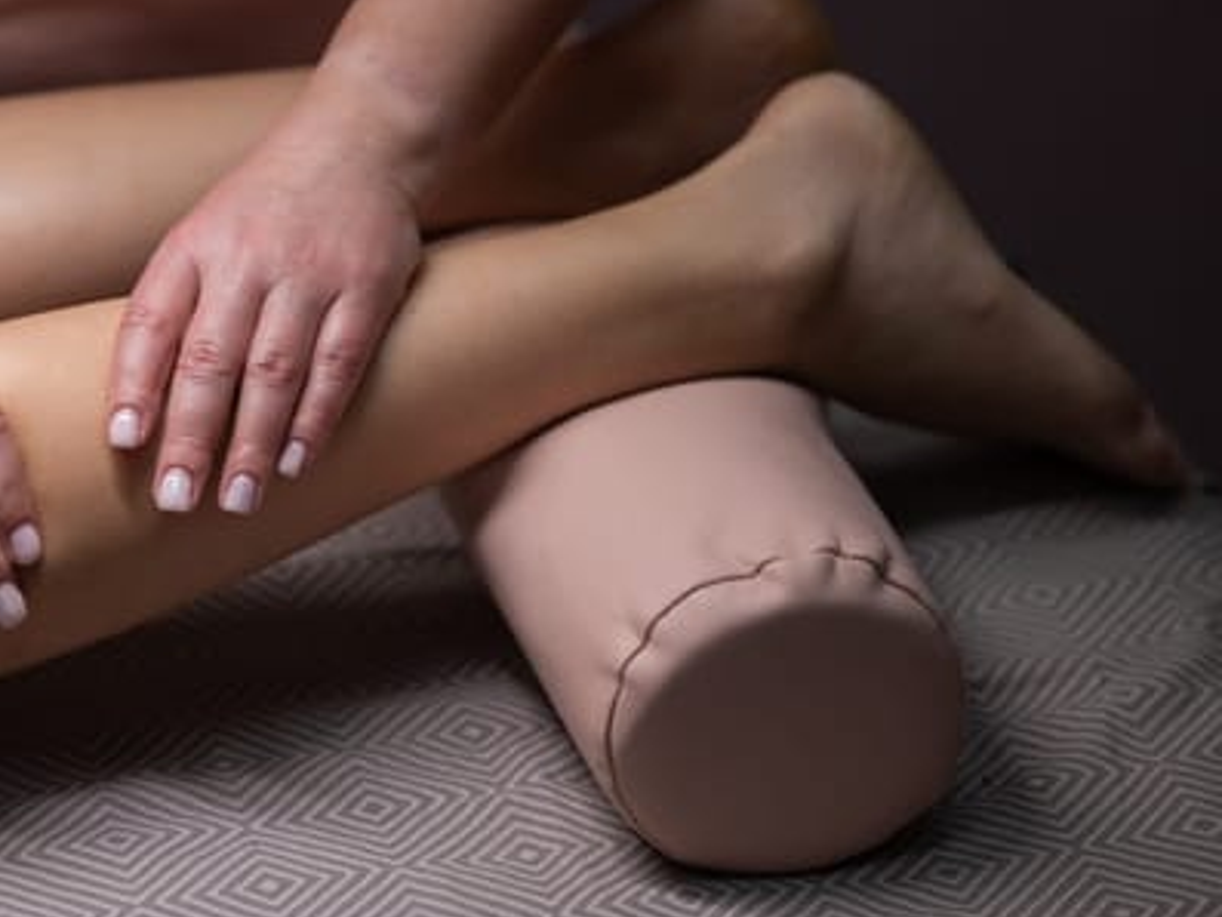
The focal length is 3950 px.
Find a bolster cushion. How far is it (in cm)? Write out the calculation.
Location: (724, 626)
Edges: (558, 429), (897, 829)
Span in pixels = √((897 − 558)² + (829 − 429)²) = 524 px
Physical span ≈ 20.0 cm
Distance from the camera = focal length × physical span ÷ span in pixels = 3950 × 20.0 ÷ 524 = 150.8 cm
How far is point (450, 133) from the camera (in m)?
1.656
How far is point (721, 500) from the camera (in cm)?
153.9
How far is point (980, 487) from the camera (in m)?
1.819
